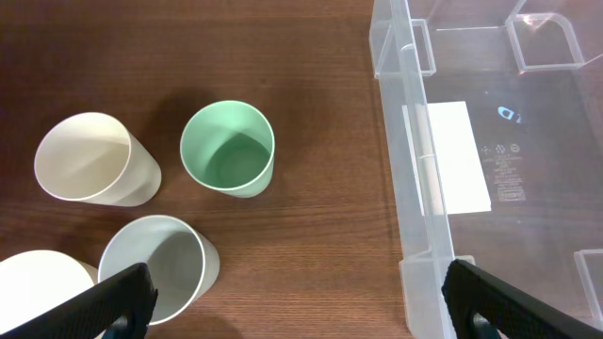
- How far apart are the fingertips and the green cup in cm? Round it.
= 24
